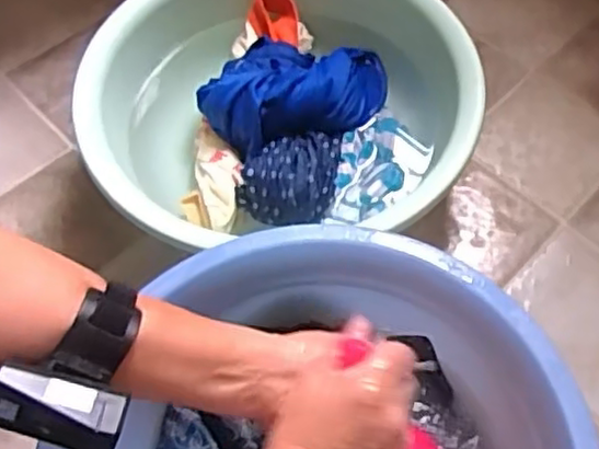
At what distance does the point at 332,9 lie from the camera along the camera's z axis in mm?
820

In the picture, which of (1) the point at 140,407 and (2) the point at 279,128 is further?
(2) the point at 279,128

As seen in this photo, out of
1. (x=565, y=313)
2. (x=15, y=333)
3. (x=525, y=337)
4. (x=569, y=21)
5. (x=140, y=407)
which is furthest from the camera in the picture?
(x=569, y=21)

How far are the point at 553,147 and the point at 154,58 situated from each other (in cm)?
44.8

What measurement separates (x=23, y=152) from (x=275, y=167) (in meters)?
0.325

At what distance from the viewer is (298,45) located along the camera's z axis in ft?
2.643

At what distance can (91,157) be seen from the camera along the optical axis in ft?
2.161

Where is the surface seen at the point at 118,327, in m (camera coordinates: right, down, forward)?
(-0.102, 0.058, 0.433)

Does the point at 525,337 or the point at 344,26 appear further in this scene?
the point at 344,26

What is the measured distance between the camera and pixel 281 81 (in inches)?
28.08

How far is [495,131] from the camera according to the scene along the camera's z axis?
81.6cm

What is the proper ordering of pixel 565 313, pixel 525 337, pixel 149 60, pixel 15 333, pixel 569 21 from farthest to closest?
pixel 569 21 > pixel 149 60 > pixel 565 313 > pixel 525 337 > pixel 15 333

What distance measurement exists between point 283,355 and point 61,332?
13.8cm

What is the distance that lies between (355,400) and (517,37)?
61.2 cm

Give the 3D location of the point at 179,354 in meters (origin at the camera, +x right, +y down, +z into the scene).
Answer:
(-0.072, 0.078, 0.455)

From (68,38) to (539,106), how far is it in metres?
0.579

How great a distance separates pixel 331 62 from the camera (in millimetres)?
750

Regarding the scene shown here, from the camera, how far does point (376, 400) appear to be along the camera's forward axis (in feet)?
1.448

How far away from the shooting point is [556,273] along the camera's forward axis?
733 millimetres

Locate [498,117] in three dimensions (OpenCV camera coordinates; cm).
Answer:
(22.9, -12.3, 82.6)

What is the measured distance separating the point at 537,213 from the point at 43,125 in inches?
21.87

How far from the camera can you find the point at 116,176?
0.652 metres

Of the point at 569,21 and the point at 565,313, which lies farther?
the point at 569,21
